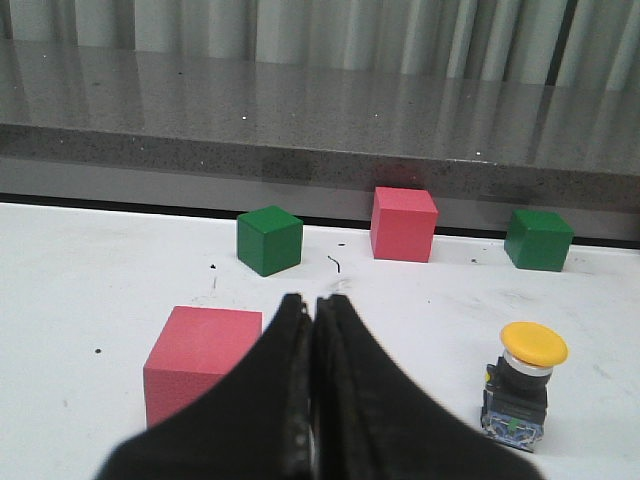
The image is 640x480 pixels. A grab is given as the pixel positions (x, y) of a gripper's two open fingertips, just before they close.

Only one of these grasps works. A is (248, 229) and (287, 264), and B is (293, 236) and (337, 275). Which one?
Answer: A

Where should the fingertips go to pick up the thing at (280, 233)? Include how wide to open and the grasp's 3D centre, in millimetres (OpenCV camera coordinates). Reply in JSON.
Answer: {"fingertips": [[240, 263], [313, 241]], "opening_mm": 86, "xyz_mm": [-42, 34, 484]}

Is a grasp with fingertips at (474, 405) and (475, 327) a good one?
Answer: No

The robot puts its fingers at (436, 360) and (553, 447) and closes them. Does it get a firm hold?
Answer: No

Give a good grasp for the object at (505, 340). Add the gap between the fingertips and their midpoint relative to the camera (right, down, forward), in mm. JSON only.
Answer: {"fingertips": [[474, 358], [574, 398]], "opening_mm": 61, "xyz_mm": [128, 101, 313]}

